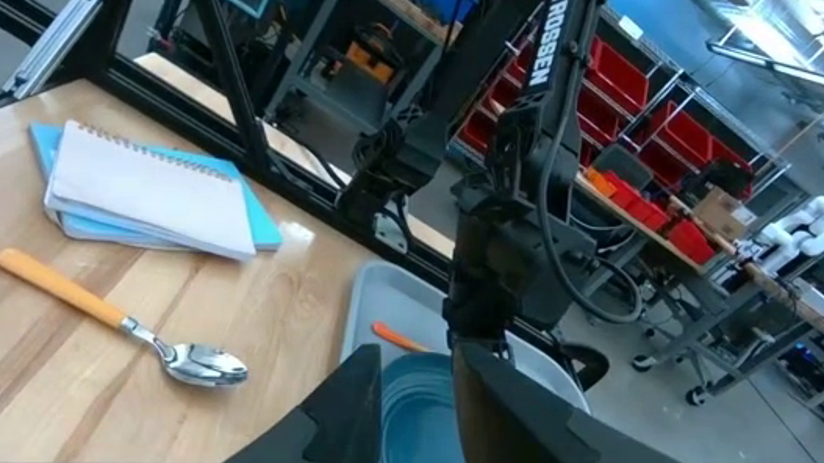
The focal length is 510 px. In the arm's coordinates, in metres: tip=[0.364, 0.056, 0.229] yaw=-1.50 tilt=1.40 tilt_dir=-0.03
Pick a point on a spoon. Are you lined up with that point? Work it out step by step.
Spoon: at (199, 365)
Spot straight below the gripper: below the image
Error right in the image: about -0.026 m
Error up in the image: about 0.186 m
Image right, in the arm's axes = (cos(yaw), sin(yaw)) = (cos(-1.50), sin(-1.50)) = (0.071, -0.997)
Image up, in the arm's axes = (-sin(yaw), cos(yaw)) = (0.997, 0.071)
Move = error right * image right + error up * image up = -0.026 * (0.071, -0.997) + 0.186 * (0.997, 0.071) = (0.184, 0.039) m
New position = tip + move = (0.364, 0.056) + (0.184, 0.039) = (0.548, 0.095) m
Distance to move = sqrt(0.184^2 + 0.039^2) = 0.188 m
Lined up (within 0.02 m)? 0.188 >= 0.02, so no
